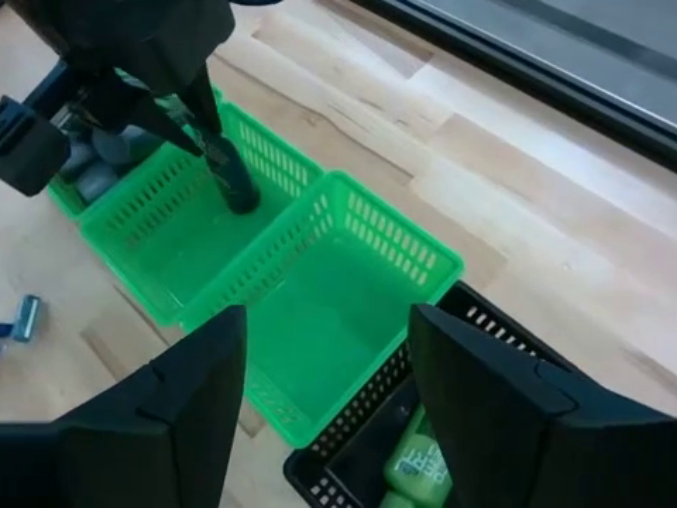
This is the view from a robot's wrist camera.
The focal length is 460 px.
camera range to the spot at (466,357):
82 mm
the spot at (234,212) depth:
374 mm
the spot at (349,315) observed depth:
339 mm
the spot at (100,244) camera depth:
317 mm
